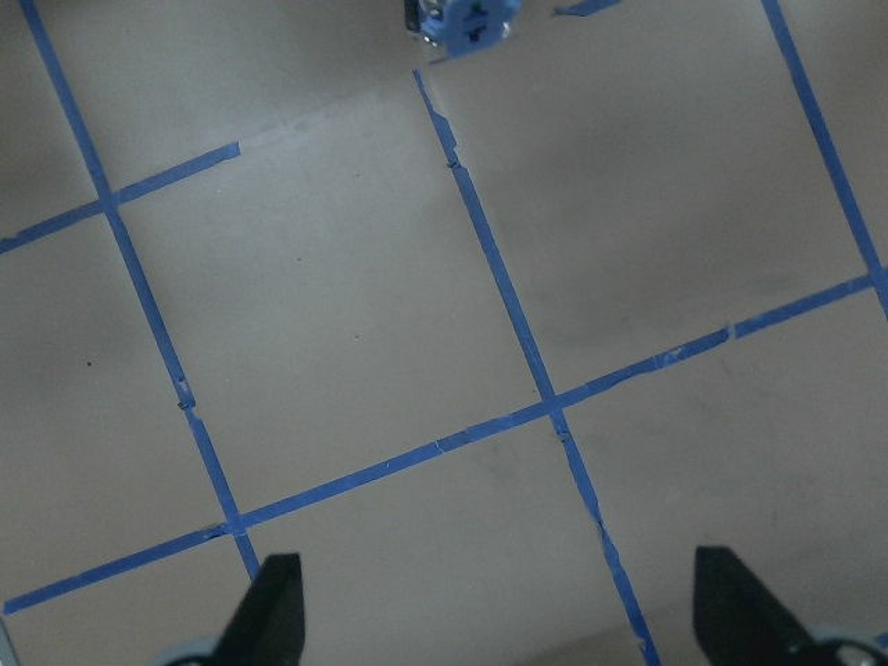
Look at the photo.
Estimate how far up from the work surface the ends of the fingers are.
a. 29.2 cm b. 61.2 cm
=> a. 29.2 cm
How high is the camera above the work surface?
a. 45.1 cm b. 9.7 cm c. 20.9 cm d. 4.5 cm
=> a. 45.1 cm
